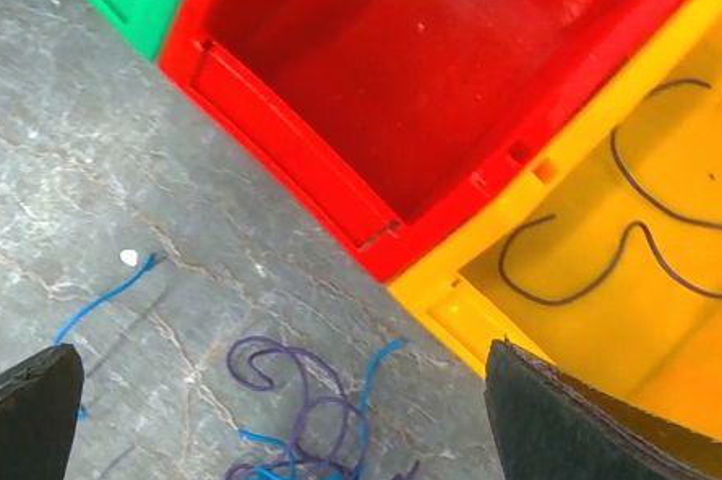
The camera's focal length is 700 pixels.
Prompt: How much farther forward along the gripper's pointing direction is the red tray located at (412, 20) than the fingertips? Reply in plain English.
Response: Roughly 0.187 m ahead of the tips.

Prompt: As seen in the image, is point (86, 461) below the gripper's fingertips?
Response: Yes.

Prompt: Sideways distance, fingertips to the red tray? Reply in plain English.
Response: That's 0.054 m right.

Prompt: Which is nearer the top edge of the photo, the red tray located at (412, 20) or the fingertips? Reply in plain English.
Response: The red tray located at (412, 20) is nearer the top of the photo than the fingertips.

